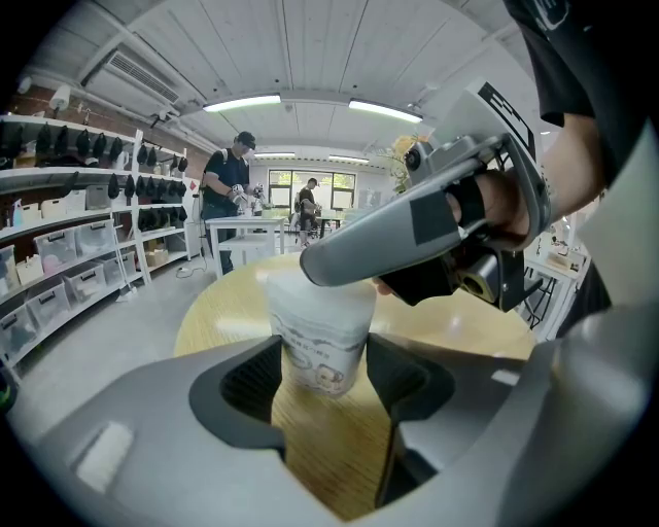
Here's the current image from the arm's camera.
(1) Give me the range from the camera to the spot at pixel x=363, y=123. Round it.
Solution: It's roughly 279 cm from the lens.
(2) Depth reading at the spot at pixel x=336, y=133? Round it.
Solution: Looks like 342 cm.
(3) Straight-line distance, the spot at pixel x=196, y=255 to the spot at pixel x=350, y=198? Round it.
Solution: About 482 cm, straight-line.
(4) I want the one farther from the camera, the spot at pixel x=196, y=255 or the spot at pixel x=207, y=268.
Solution: It would be the spot at pixel x=196, y=255.
(5) Quick one: depth of the spot at pixel x=245, y=222? Round it.
Solution: 120 cm, roughly.
(6) Would you say the spot at pixel x=350, y=198 lies more than 200 cm from where the camera is?
Solution: Yes
